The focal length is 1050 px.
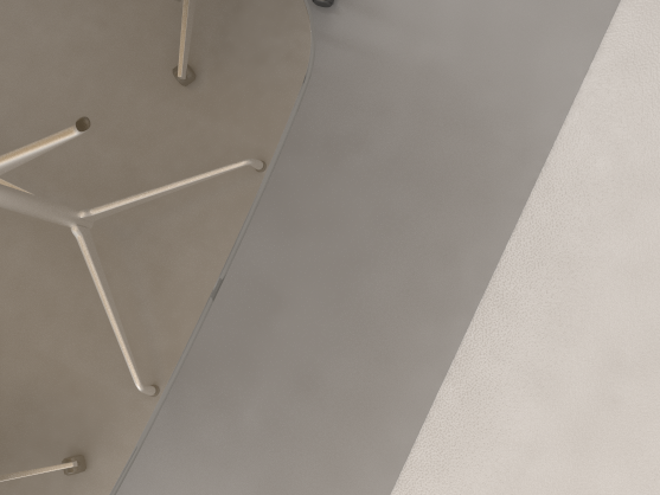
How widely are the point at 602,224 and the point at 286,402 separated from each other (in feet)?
3.01

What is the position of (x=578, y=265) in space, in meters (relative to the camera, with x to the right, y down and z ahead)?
(0.62, 0.05, 2.57)

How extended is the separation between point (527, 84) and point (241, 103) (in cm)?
91

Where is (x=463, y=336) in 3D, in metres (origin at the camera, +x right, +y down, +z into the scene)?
(0.34, 0.22, 2.61)

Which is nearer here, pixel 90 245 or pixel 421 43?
pixel 90 245

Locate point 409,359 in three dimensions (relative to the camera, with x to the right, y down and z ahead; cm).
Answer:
(20, 28, 264)

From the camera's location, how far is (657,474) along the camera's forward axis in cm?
246

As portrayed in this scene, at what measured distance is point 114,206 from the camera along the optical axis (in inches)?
82.4

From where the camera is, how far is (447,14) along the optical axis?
8.94ft

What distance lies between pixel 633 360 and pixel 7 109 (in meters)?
1.52

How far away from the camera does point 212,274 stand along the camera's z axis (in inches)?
79.7

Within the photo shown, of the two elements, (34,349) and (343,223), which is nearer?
(34,349)

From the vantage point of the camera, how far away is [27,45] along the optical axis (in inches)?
85.9

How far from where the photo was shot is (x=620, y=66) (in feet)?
8.53

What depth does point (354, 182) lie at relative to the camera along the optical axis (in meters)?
2.73

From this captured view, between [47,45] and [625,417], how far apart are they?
1546mm

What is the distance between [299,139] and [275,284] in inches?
15.2

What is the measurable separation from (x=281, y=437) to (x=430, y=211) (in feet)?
2.26

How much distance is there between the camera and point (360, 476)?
2.63 metres

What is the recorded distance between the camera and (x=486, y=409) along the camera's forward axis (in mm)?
2577

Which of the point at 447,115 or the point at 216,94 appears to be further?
the point at 447,115
